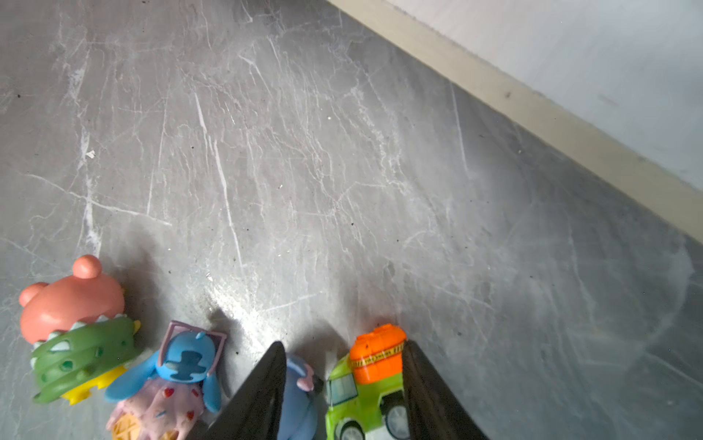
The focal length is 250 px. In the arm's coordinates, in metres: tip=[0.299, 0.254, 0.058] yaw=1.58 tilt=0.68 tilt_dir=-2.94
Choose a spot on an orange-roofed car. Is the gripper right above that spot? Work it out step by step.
Orange-roofed car: at (375, 365)
Going straight down, the gripper lands at: (353, 325)
Error right in the picture ≈ 0.013 m
Error up in the picture ≈ -0.010 m
Picture right, in the arm's axes = (cos(yaw), sin(yaw)) = (cos(1.58), sin(1.58)) = (-0.009, 1.000)
Picture up, in the arm's axes = (-sin(yaw), cos(yaw)) = (-1.000, -0.009)
Move = error right × picture right + error up × picture up = 0.013 × (-0.009, 1.000) + (-0.010) × (-1.000, -0.009) = (0.010, 0.013) m
Target = tip + move = (0.299, 0.254) + (0.010, 0.013) = (0.309, 0.267) m
Length of the move = √(0.010² + 0.013²) = 0.016 m
Lined up (within 0.02 m)? 0.016 < 0.02, so yes
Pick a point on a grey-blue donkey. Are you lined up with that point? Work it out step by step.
Grey-blue donkey: at (299, 396)
Going straight down, the gripper lands at: (353, 325)
Error right in the picture ≈ -0.021 m
Error up in the picture ≈ -0.023 m
Picture right, in the arm's axes = (cos(yaw), sin(yaw)) = (cos(1.58), sin(1.58)) = (-0.009, 1.000)
Picture up, in the arm's axes = (-sin(yaw), cos(yaw)) = (-1.000, -0.009)
Move = error right × picture right + error up × picture up = -0.021 × (-0.009, 1.000) + (-0.023) × (-1.000, -0.009) = (0.023, -0.021) m
Target = tip + move = (0.299, 0.254) + (0.023, -0.021) = (0.322, 0.233) m
Length of the move = √(0.023² + (-0.021)²) = 0.031 m
Lined up (within 0.02 m)? 0.031 ≥ 0.02, so no
